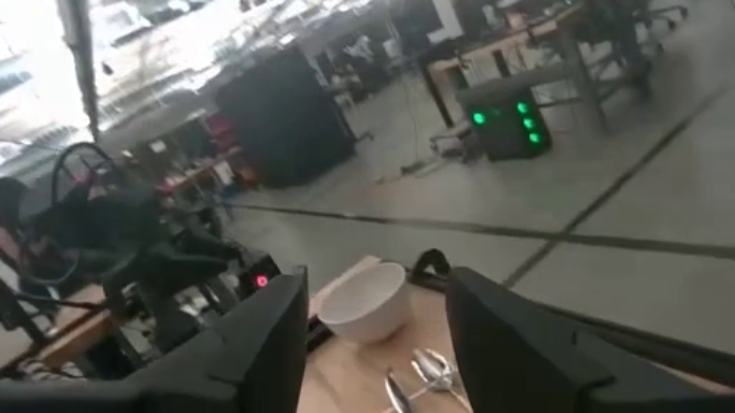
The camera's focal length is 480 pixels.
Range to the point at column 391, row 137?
Around 479.0 cm
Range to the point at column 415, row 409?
Around 56.4 cm
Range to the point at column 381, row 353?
Around 69.8 cm
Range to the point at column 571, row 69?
Around 319.3 cm
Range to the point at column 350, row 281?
Around 80.0 cm
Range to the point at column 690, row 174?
Around 237.3 cm
